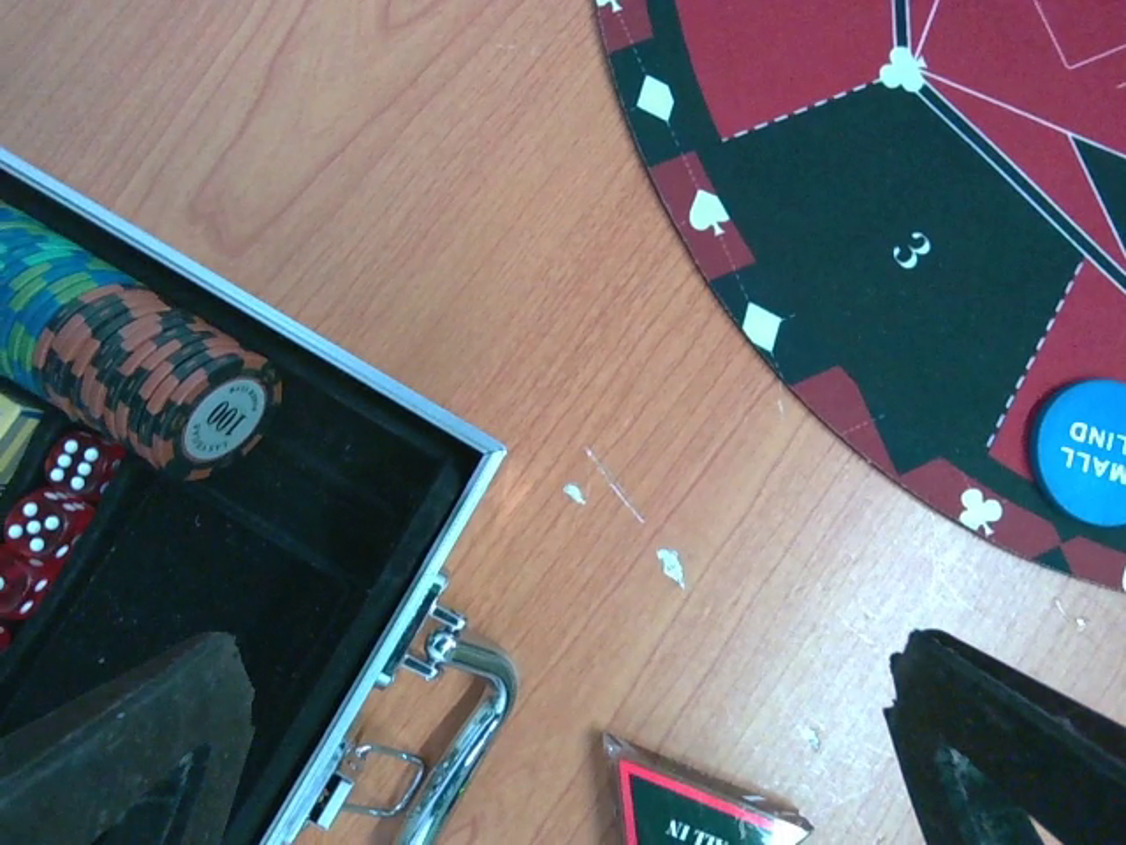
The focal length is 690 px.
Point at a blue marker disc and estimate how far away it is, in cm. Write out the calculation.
Location: (1081, 430)
Opposite edges: (1079, 382), (1079, 518)
Span in pixels = 518 - 382 = 136 px
Real span ≈ 4.5 cm
Distance = focal length × real span / span in pixels = 690 × 4.5 / 136 = 22.8 cm
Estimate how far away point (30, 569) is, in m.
0.187
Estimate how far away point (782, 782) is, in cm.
21.6
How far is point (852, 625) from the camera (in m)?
0.221
